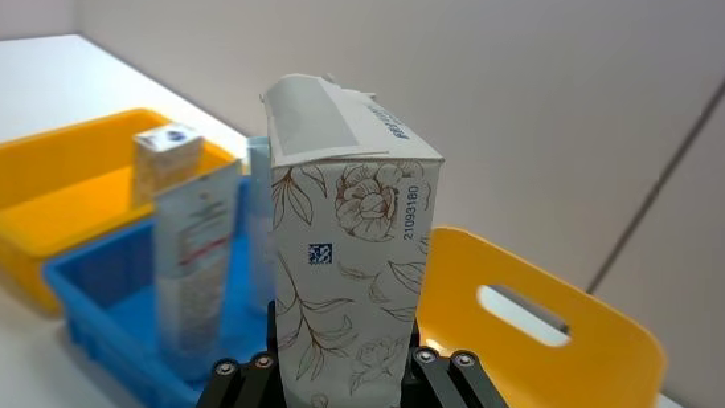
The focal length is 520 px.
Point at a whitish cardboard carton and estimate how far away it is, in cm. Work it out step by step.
Position in the image: (341, 277)
Edge pixels: (272, 252), (428, 249)
Apparent size = √((428 - 272)² + (252 - 249)²) = 156 px
True size ≈ 3.5 cm
Depth = focal length · true size / apparent size = 520 · 3.5 / 156 = 11.7 cm
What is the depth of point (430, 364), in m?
0.152
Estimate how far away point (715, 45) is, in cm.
35.8
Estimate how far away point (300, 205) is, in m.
0.112
